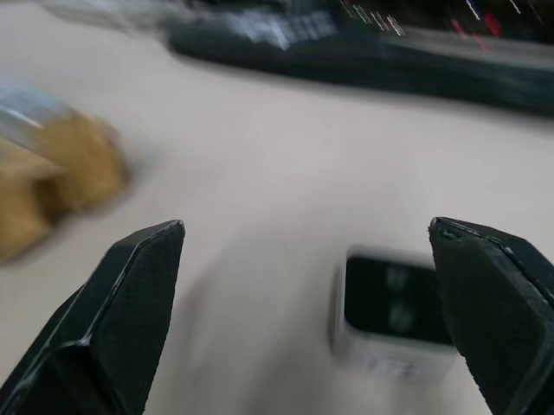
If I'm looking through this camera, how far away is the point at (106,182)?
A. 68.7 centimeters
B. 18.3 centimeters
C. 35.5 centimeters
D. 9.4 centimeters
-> B
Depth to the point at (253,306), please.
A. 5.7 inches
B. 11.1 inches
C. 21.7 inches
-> A
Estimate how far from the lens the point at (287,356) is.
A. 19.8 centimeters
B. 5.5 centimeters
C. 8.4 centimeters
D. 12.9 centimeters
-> D
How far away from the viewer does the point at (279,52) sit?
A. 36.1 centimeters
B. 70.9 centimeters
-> A
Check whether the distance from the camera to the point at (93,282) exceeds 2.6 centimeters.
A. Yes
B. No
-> A
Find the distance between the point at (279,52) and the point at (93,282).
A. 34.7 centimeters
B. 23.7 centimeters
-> A
